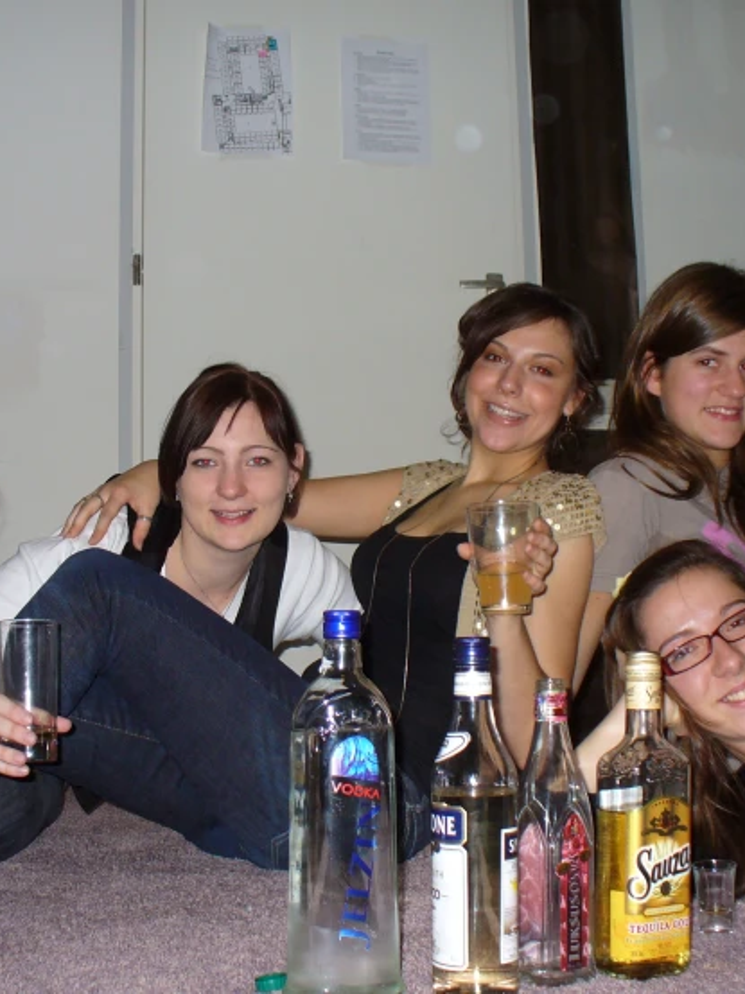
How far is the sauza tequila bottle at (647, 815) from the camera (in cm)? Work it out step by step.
Opposite edges: (643, 650), (641, 979)
Physical span ~ 32.6 cm
Span in pixels = sqrt((643 - 641)**2 + (979 - 650)**2) = 329 px
Focal length ~ 1100 px
Depth = focal length * physical span / span in pixels = 1100 * 32.6 / 329 = 109.0 cm
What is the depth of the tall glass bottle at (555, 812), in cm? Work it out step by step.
Opposite edges: (555, 679), (555, 984)
Physical span ~ 29.4 cm
Span in pixels = 984 - 679 = 305 px
Depth = focal length * physical span / span in pixels = 1100 * 29.4 / 305 = 106.0 cm
